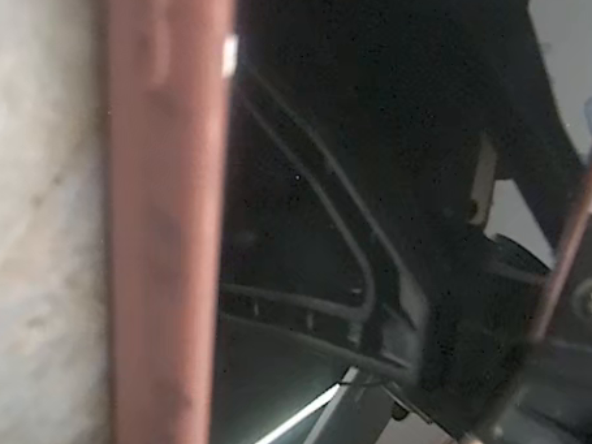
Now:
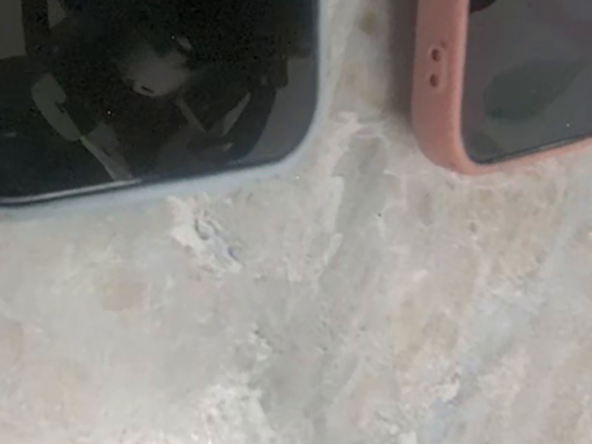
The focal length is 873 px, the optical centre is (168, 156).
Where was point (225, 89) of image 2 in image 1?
out of view
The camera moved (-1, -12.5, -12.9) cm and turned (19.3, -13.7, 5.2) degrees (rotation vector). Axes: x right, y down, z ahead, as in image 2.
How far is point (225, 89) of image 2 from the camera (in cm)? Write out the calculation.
In image 1: out of view, so can't triangulate
Depth ≈ 14.6 cm
